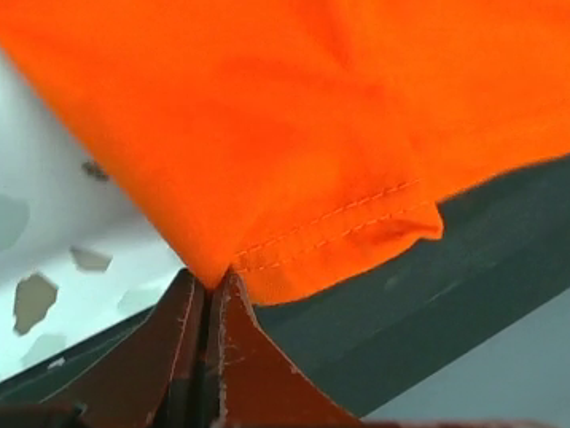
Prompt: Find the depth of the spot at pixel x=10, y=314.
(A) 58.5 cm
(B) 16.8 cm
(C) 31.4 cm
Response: B

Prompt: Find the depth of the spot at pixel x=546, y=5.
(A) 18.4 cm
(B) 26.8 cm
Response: A

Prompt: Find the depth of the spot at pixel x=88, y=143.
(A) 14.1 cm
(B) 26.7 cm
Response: A

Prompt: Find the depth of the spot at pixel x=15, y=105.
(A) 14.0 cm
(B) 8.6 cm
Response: A

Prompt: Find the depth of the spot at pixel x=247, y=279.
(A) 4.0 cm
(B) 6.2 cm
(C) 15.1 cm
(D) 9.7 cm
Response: C

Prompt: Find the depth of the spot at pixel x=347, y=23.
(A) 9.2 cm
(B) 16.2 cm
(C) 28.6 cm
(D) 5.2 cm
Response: B

